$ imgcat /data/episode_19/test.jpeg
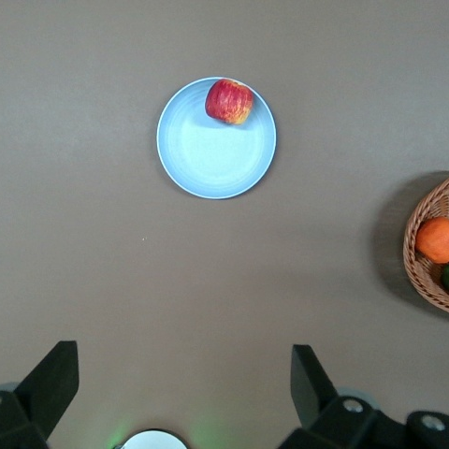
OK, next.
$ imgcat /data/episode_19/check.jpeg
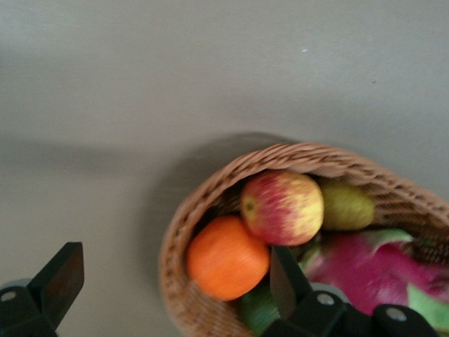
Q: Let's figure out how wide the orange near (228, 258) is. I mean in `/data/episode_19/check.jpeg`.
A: approx. 7.0 cm
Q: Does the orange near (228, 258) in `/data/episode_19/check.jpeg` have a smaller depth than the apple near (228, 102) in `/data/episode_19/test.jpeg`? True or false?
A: true
